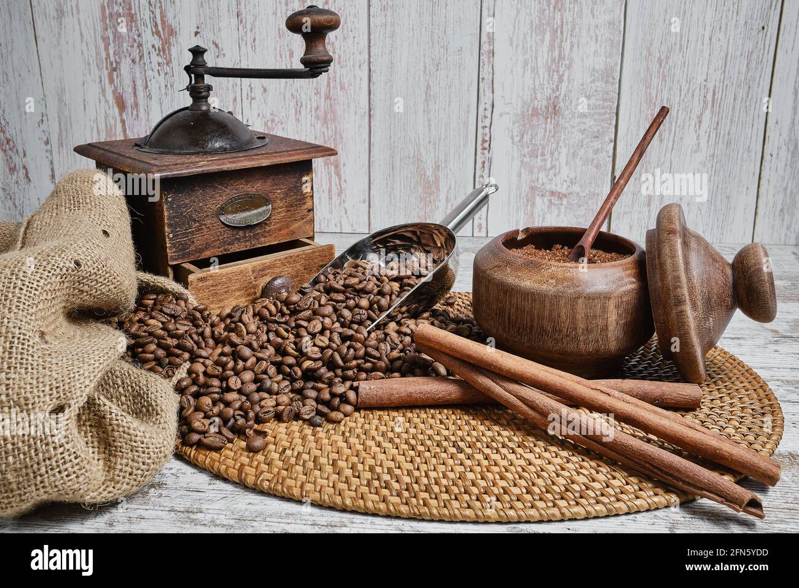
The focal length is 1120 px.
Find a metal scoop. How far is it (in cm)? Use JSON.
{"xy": [416, 255], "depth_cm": 73.5}
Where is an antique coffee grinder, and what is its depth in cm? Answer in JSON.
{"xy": [226, 186], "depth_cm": 69.9}
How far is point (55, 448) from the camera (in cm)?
50.9
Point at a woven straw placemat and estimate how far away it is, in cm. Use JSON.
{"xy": [485, 457], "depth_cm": 57.0}
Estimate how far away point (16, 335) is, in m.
0.518
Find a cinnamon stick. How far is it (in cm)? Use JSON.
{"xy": [606, 401], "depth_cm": 57.6}
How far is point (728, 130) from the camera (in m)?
0.920
